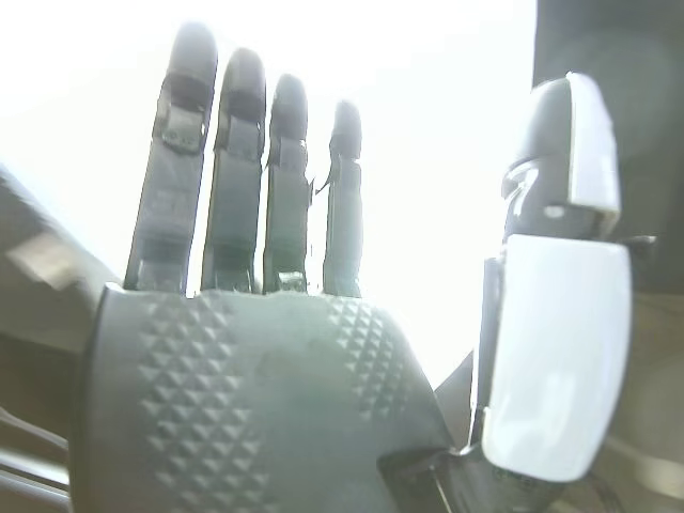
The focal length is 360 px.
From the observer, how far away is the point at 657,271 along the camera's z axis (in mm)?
793

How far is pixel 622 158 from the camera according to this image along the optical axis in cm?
69.4

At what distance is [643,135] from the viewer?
65.4 cm

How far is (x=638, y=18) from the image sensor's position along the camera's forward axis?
54.5 cm

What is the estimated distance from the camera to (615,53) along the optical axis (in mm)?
585

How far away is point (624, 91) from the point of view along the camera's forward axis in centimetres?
61.8
